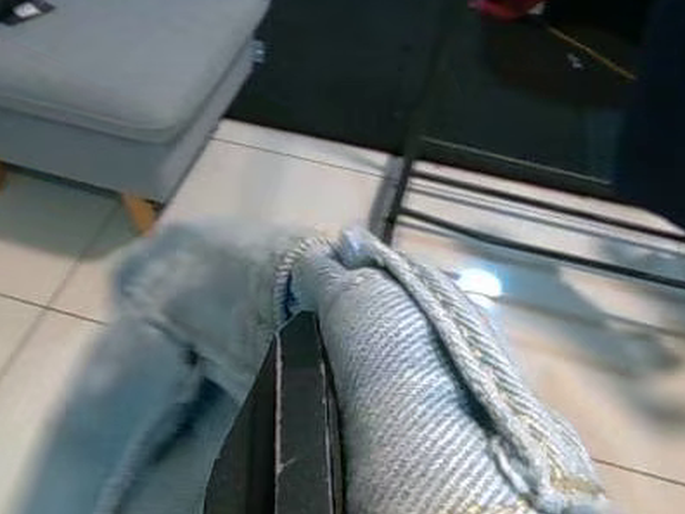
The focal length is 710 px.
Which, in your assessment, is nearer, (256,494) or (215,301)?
(256,494)

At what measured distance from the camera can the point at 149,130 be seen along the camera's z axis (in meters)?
0.925

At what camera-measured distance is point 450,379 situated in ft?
0.258

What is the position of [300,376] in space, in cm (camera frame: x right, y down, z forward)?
(-0.5, 1.4, 8.2)

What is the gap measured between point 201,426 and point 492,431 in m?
0.070

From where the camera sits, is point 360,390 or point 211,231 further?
point 211,231

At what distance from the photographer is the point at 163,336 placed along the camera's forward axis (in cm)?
13.4

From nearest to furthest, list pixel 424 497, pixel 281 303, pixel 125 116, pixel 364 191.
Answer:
pixel 424 497 < pixel 281 303 < pixel 125 116 < pixel 364 191

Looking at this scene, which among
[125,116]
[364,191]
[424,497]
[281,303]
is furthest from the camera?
[364,191]

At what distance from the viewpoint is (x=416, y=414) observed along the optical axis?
74mm

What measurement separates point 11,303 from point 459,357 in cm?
109.3

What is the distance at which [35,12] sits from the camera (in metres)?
1.008

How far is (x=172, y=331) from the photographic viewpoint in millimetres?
133

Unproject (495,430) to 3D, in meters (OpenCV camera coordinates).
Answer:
(0.015, 0.018, 0.073)

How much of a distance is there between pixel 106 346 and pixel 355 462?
8.4 cm

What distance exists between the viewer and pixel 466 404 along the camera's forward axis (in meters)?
0.076

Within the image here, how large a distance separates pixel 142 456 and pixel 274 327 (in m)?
0.036

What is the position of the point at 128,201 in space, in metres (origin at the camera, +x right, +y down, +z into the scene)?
(-0.344, -0.089, 1.106)

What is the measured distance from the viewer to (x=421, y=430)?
0.239 ft

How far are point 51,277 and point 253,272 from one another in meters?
1.060

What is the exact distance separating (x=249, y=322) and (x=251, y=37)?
115.6 cm

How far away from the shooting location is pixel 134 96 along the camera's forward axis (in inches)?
36.30

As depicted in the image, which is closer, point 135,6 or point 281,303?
point 281,303
